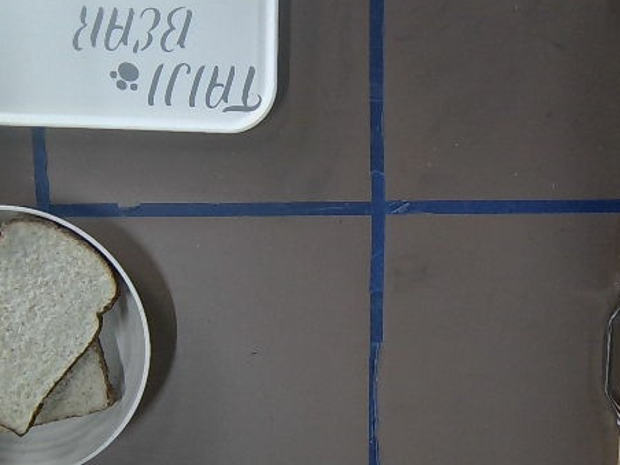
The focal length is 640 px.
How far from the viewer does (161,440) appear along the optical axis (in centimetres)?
49.1

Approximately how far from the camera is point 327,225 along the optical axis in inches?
18.56

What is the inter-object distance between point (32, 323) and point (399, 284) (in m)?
0.261

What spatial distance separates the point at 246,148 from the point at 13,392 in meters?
0.234

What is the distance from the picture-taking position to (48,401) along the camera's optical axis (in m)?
0.472

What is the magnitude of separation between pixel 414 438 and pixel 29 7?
16.53 inches

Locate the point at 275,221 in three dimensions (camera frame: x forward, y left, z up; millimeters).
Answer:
(473, 26, 8)

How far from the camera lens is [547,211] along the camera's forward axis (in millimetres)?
463

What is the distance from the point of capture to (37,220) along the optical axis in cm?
45.9

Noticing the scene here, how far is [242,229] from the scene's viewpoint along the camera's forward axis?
0.475 m

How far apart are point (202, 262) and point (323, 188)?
0.345 feet

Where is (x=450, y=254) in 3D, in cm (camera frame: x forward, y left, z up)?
(46.9, -10.4, -1.6)

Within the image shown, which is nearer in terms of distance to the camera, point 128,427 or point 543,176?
point 543,176

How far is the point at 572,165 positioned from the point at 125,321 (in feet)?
1.142

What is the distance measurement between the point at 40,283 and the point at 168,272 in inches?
3.40

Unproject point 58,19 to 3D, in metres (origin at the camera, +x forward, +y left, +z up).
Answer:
(0.466, 0.176, 0.149)

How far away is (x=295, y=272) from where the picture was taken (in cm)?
47.5

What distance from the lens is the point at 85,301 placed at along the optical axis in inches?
18.04

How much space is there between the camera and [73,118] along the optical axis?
18.51 inches
